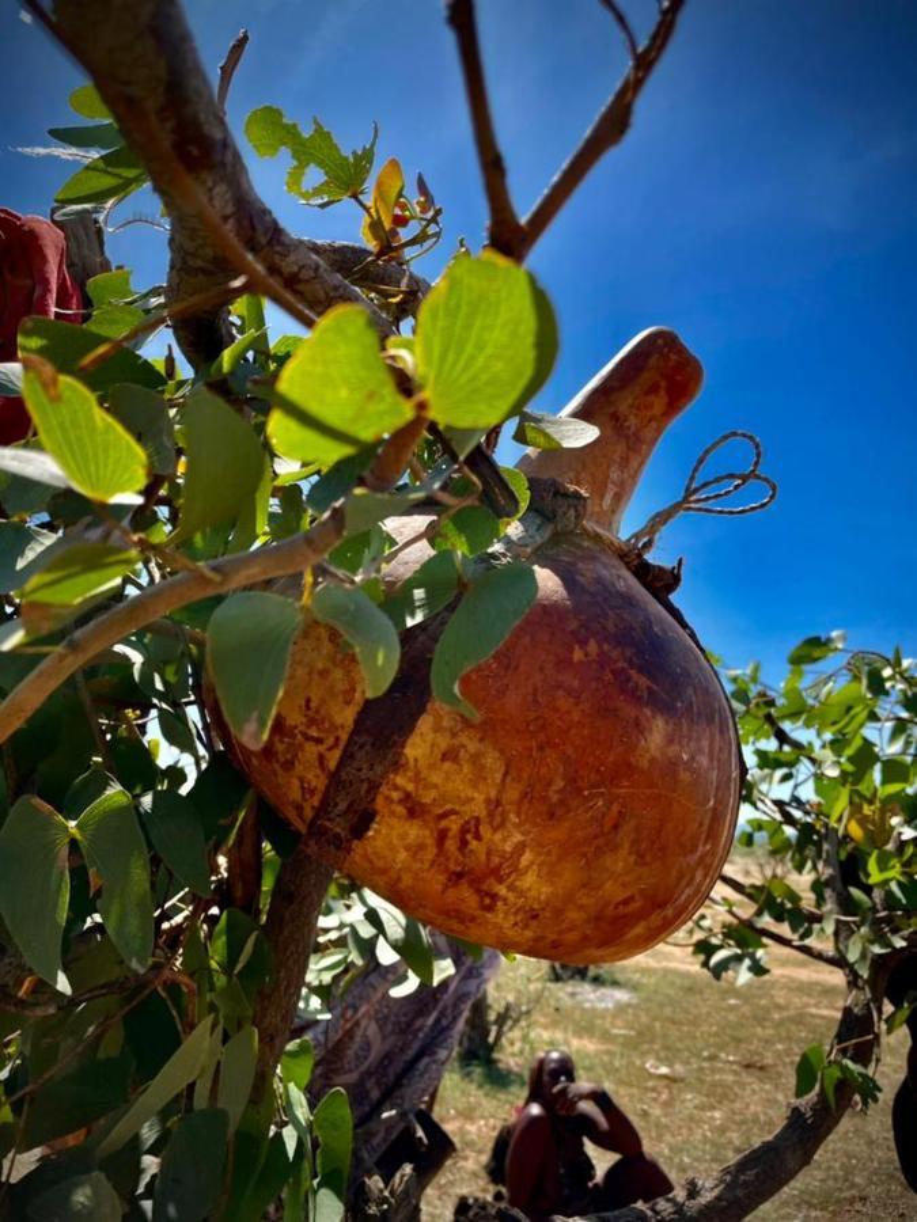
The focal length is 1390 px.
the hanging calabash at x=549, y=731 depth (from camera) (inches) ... 24.5
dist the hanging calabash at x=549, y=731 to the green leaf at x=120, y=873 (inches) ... 7.7
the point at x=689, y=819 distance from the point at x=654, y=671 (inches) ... 2.9
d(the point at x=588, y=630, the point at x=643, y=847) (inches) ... 4.1
